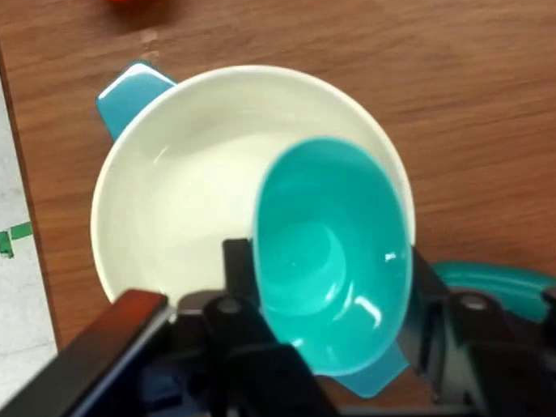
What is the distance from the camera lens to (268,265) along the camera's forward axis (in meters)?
0.189

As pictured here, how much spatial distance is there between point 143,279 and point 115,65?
0.107m

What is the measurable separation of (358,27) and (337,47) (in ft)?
0.046

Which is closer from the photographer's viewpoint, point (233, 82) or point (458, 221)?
point (233, 82)

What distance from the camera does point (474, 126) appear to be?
0.295 meters

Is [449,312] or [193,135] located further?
[193,135]

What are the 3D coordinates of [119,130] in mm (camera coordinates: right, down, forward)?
(-64, -31, 235)

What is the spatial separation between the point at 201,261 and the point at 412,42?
5.76 inches

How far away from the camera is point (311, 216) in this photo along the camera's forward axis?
18.9 cm

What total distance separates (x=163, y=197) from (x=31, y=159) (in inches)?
2.72

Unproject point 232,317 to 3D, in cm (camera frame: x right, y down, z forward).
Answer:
(-1.0, 2.3, 12.3)

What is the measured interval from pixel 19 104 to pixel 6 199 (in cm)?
81.3

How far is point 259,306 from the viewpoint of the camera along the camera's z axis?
0.437ft

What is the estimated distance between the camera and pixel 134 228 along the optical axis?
0.272m

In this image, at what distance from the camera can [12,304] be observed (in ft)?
3.340

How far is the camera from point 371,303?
17.7cm

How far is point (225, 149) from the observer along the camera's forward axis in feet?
0.943

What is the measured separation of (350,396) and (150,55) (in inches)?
7.62

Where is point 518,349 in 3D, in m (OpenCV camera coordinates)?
(0.042, 0.025, 0.109)

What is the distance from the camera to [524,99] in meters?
0.296

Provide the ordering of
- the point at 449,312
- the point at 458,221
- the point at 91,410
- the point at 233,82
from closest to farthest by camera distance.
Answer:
the point at 91,410 < the point at 449,312 < the point at 233,82 < the point at 458,221

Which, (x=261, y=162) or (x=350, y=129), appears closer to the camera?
(x=350, y=129)

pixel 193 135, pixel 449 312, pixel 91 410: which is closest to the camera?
pixel 91 410
